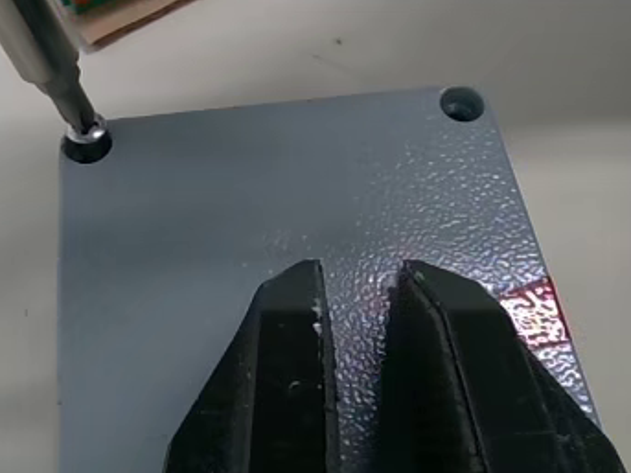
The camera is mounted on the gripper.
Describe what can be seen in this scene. A flat, glossy grey panel with a textured surface lies on a pale surface, with a red patch near its right edge. A metal driver-like tool reaches in from the upper left to one corner hole, while another corner hole at the upper right is in view. Two dark gripper jaws extend in from the bottom of the photo.
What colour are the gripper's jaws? The gripper's jaws are black.
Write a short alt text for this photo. A gripper's view of a grey textured panel with a metal tool tip at one of its corner holes.
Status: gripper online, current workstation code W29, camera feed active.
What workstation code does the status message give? W29
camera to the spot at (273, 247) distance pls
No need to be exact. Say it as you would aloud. Eleven centimetres
